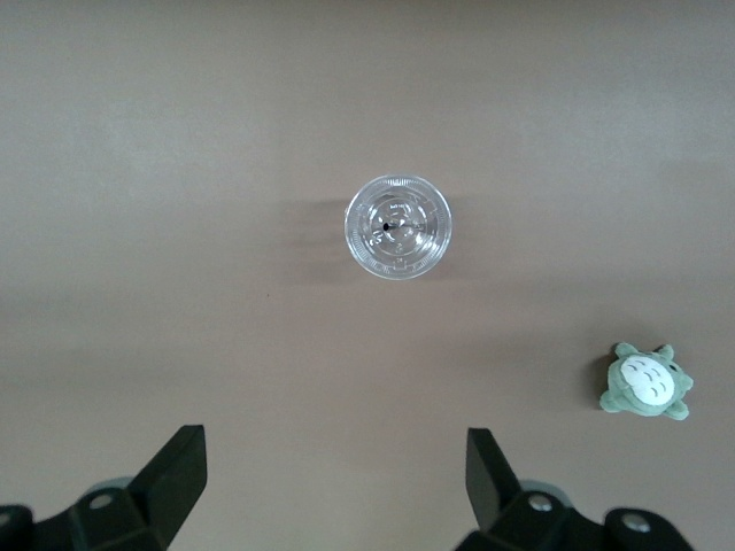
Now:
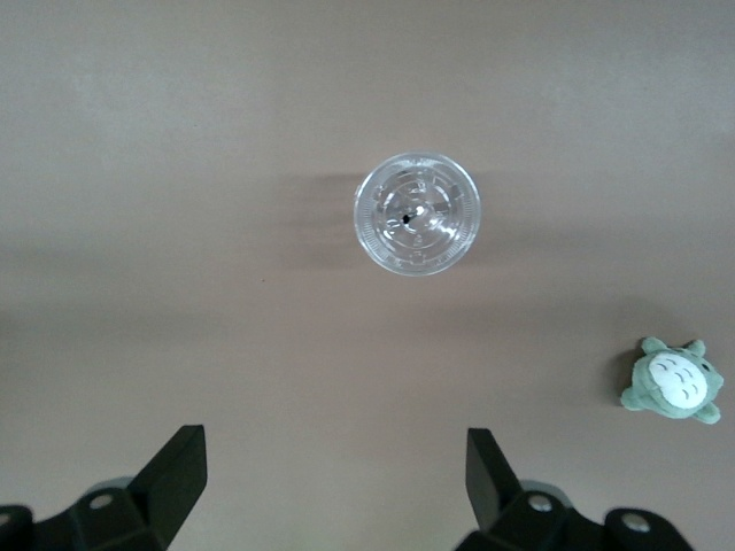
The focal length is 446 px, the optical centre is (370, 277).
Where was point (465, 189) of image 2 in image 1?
[438, 204]
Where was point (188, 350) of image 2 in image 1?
[200, 360]
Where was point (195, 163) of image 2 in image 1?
[210, 192]
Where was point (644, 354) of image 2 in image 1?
[617, 357]
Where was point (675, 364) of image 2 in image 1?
[644, 365]
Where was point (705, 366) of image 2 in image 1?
[673, 367]
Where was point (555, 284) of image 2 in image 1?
[531, 294]
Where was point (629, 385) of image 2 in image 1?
[606, 388]
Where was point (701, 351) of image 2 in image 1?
[670, 355]
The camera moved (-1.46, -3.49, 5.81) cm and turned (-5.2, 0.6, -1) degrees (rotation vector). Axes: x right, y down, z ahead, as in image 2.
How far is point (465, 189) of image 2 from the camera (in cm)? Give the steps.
Match in image 1: (438, 204)
Lens distortion: small
Corrected for the turn = (438, 204) rotated by (5.2, -0.6, 1) degrees = (436, 163)
Disparity in x = 436 − 465 = -29 px
Pixels from centre = 436 − 370 = 66 px
Depth = (focal length × move right − pixels from centre × move ahead) / disparity = (446 × (-1.46) − 66 × 5.81) / (-29) = (-651.16 − 383.46) / (-29) = -1034.62 / (-29) = 35.7 cm
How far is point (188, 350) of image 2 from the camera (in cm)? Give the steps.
Match in image 1: (200, 360)
Lens distortion: small
Corrected for the turn = (200, 360) rotated by (5.2, -0.6, 1) degrees = (196, 316)
Disparity in y = 316 − 350 = -34 px
Pixels from centre = 316 − 277 = 39 px
Depth = (focal length × move down − pixels from centre × move ahead) / disparity = (446 × (-3.49) − 39 × 5.81) / (-34) = (-1556.54 − 226.59) / (-34) = -1783.13 / (-34) = 52.4 cm
